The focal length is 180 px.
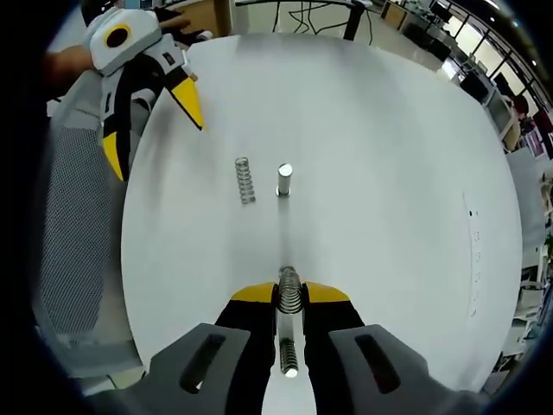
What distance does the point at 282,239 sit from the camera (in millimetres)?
187

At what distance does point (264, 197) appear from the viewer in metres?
0.20

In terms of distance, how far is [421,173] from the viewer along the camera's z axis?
220mm

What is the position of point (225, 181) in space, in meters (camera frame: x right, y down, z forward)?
(-0.067, -0.026, 0.201)

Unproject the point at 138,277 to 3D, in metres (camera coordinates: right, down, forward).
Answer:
(-0.182, 0.090, 0.164)

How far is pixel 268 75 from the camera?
0.26 meters

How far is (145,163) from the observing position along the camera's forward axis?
0.20 m

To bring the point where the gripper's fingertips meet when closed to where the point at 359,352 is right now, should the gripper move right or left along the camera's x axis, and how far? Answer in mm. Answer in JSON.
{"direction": "right", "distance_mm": 21}

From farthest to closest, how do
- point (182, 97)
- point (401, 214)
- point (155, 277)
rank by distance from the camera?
1. point (401, 214)
2. point (155, 277)
3. point (182, 97)

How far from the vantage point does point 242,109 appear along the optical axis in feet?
0.76

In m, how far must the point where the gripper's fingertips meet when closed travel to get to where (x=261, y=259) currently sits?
0.06

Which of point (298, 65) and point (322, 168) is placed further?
point (298, 65)

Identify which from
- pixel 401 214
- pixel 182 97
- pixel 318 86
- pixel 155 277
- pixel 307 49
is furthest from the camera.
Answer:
pixel 307 49

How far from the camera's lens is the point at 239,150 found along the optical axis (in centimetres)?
21.2

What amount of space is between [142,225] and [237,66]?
0.31 metres

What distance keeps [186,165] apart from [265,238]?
13.5 centimetres

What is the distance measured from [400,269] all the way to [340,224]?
0.328 feet

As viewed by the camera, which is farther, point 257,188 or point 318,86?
point 318,86

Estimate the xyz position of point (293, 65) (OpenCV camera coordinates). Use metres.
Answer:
(0.018, -0.258, 0.267)

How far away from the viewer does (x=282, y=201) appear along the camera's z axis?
0.20 metres

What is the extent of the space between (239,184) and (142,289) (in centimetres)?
18.5

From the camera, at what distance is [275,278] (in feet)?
0.58

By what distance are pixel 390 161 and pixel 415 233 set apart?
0.10 meters

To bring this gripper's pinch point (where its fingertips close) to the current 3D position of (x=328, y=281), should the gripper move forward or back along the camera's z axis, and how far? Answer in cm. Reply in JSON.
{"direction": "forward", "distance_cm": 5.1}

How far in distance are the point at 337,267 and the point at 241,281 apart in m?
0.10

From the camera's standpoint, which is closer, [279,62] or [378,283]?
[378,283]

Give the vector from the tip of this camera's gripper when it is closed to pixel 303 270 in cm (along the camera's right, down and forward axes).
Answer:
(1.6, 0.5, 5.4)
